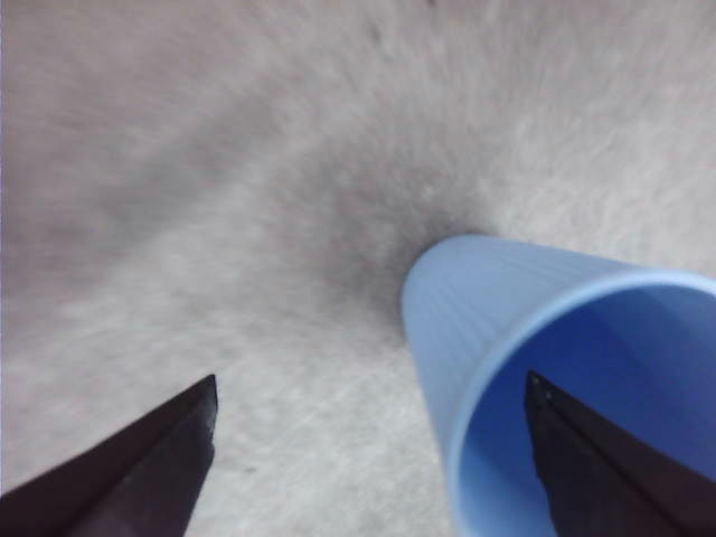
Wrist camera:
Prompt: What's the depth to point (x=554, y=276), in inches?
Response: 4.6 in, roughly.

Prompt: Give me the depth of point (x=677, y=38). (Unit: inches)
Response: 8.3 in or so.

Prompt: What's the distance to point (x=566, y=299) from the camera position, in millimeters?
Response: About 102 mm.

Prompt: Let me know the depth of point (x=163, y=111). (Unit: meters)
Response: About 0.184 m.

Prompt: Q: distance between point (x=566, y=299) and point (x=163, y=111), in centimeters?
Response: I get 15.3 cm.

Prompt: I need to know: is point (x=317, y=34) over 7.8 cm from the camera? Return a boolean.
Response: True

